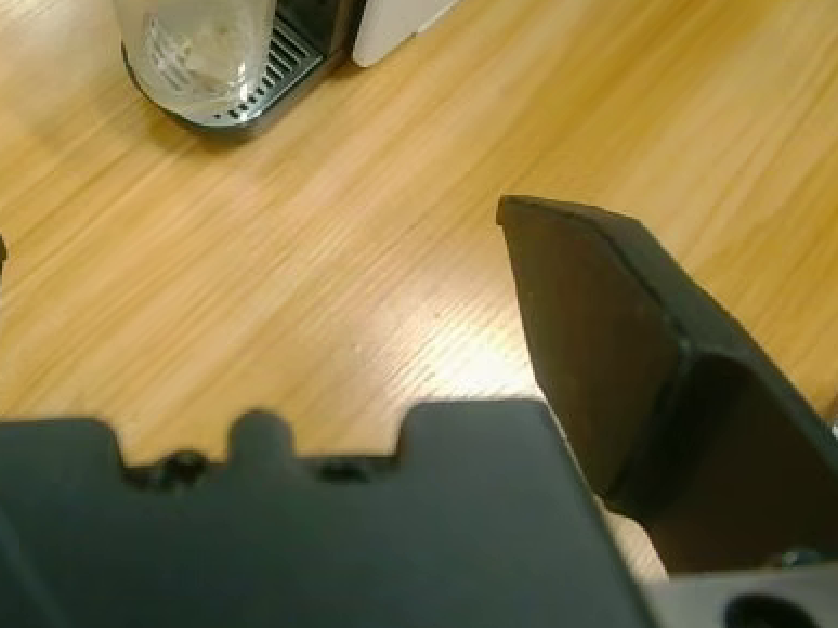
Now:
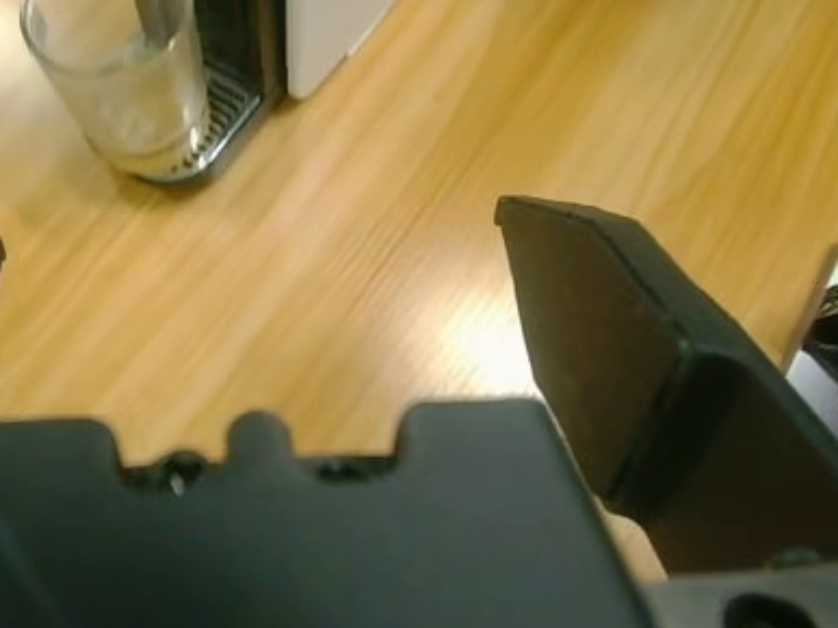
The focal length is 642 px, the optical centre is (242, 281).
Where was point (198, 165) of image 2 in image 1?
[242, 117]
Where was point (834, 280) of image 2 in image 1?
out of view
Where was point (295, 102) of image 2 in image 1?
[356, 70]
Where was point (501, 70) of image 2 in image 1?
[575, 79]
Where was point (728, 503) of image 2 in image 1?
on the gripper
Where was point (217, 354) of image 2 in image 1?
[229, 324]
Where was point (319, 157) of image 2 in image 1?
[370, 134]
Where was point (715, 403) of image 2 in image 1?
on the gripper
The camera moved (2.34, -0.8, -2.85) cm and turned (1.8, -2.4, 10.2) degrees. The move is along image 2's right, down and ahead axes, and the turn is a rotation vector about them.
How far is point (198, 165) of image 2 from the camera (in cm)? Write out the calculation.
In image 1: (242, 117)
Lens distortion: small
Corrected for the turn = (242, 117) rotated by (-1.8, 2.4, -10.2) degrees = (242, 138)
Shift in x = 242 - 198 = 44 px
Pixels from centre = 242 - 242 = 0 px
Depth = (focal length · move right - pixels from centre · move ahead) / shift = (642 · 2.34 - 0 · (-2.85)) / 44 = (1502.28 - 0) / 44 = 1502.28 / 44 = 34.1 cm
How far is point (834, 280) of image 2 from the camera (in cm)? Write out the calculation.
In image 1: out of view, so can't triangulate
Estimated depth ≈ 30.7 cm
